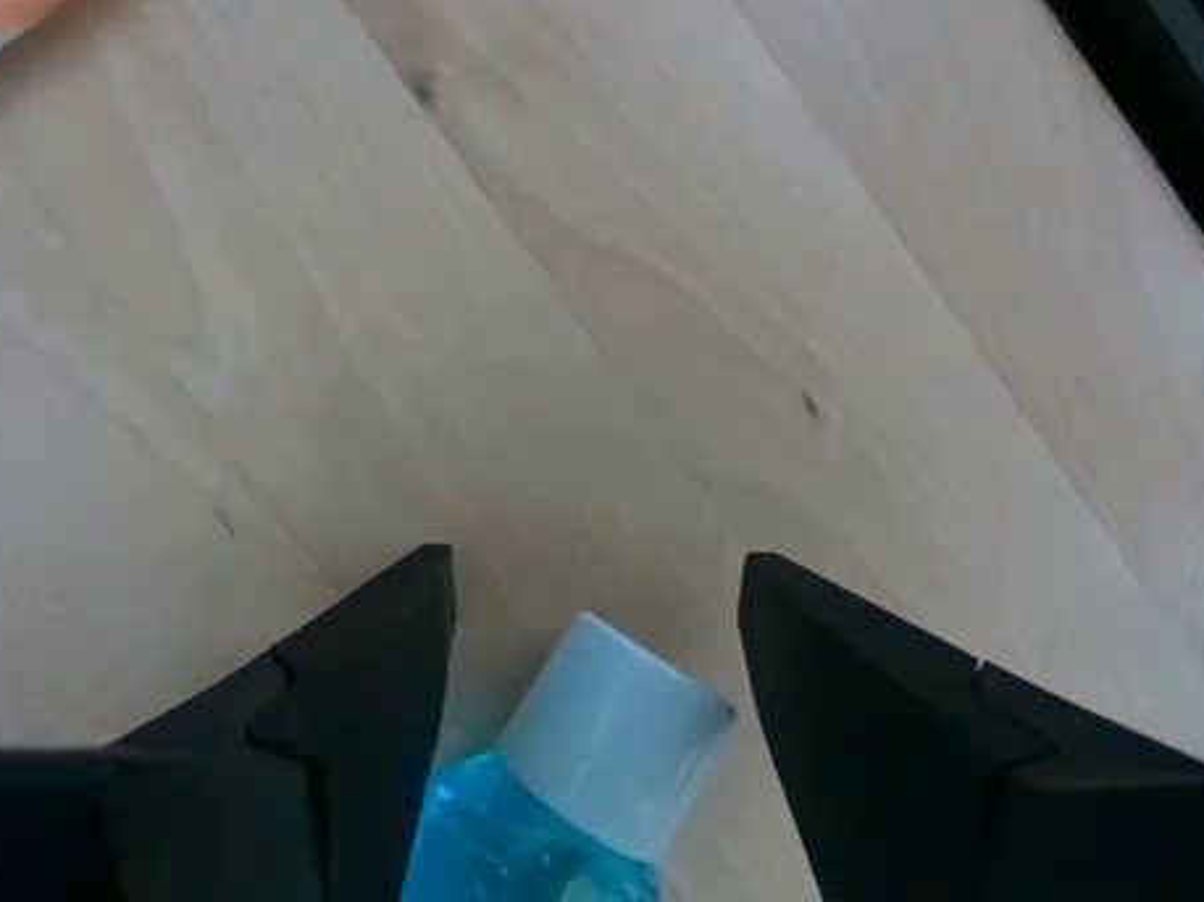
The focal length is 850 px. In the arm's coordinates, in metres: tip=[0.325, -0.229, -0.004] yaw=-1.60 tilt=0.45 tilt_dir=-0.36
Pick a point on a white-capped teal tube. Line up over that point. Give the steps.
White-capped teal tube: at (571, 771)
Spot straight below the gripper: (591, 584)
Offset right in the picture ~ -0.005 m
Offset up in the picture ~ -0.020 m
Picture right, in the arm's axes = (cos(yaw), sin(yaw)) = (cos(-1.60), sin(-1.60)) = (-0.029, -1.000)
Picture up, in the arm's axes = (-sin(yaw), cos(yaw)) = (1.000, -0.029)
Move = offset right * picture right + offset up * picture up = -0.005 * (-0.029, -1.000) + (-0.020) * (1.000, -0.029) = (-0.020, 0.006) m
New position = tip + move = (0.325, -0.229) + (-0.020, 0.006) = (0.305, -0.223) m
Distance to move = sqrt((-0.020)**2 + 0.006**2) = 0.021 m
Lined up already (within 0.02 m)? 0.021 >= 0.02, so no
